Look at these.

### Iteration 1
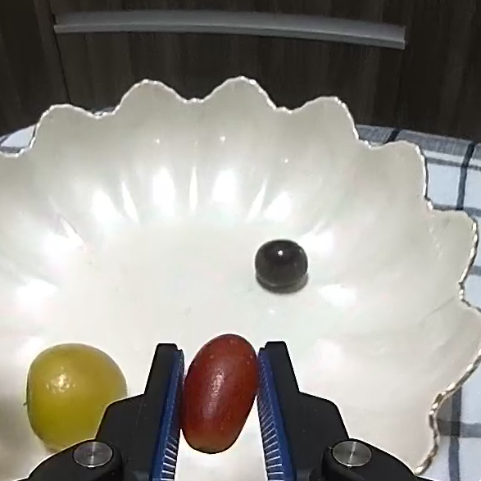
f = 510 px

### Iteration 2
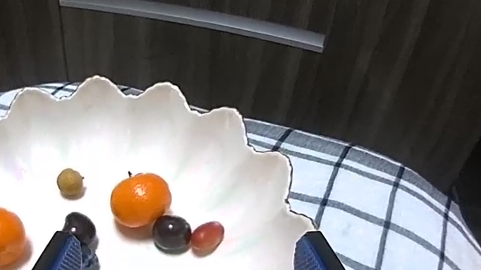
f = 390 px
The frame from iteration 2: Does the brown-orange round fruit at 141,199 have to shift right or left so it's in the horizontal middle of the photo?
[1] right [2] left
1

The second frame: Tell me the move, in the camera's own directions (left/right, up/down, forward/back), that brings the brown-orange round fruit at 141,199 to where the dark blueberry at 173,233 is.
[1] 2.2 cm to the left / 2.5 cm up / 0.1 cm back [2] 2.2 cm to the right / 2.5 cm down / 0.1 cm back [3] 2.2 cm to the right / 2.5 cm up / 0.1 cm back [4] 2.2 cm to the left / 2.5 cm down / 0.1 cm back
2

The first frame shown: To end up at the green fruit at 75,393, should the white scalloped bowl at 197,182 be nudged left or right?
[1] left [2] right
1

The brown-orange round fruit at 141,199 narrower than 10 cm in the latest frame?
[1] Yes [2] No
1

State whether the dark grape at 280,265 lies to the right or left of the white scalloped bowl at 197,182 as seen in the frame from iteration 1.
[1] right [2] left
1

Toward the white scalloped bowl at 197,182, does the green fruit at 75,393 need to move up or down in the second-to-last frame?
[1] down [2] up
2

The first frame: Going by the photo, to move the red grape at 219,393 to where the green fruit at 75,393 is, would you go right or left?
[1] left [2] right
1

